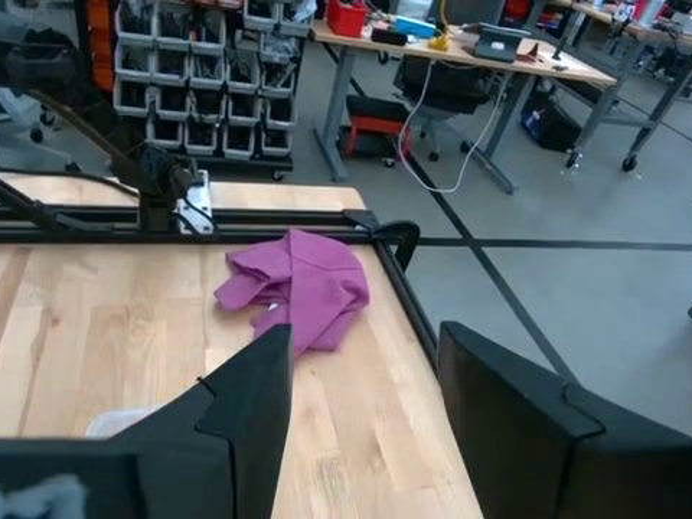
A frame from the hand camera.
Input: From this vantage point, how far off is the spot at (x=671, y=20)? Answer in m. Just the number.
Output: 3.32
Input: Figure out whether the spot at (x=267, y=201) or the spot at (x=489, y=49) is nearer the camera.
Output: spot at (x=267, y=201)
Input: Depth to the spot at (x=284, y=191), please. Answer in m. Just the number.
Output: 0.90
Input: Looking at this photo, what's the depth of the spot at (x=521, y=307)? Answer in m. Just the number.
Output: 2.20
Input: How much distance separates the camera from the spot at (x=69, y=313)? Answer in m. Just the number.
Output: 0.57
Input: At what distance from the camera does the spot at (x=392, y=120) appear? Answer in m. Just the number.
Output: 2.85
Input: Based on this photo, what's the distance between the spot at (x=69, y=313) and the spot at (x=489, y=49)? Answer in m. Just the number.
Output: 2.48
